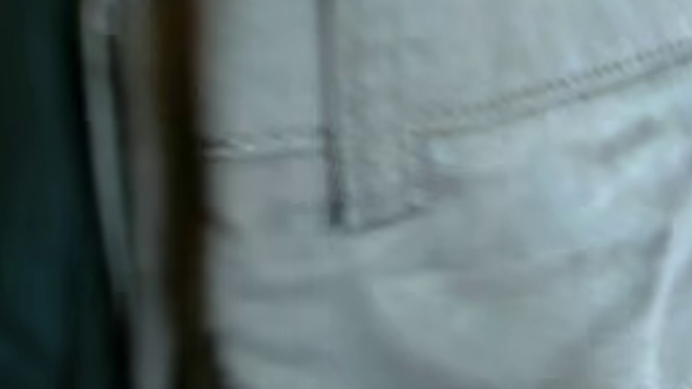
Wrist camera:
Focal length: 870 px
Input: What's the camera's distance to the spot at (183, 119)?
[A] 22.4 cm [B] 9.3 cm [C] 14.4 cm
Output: B
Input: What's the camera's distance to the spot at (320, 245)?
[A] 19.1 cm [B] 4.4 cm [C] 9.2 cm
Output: C
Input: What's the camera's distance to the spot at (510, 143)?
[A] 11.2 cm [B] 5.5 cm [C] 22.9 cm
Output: A
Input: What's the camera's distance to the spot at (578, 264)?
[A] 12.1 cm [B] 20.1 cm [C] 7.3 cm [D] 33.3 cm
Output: A
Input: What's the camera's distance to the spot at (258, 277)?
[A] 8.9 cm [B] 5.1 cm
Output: A
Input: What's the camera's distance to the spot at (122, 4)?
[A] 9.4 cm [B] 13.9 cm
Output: A
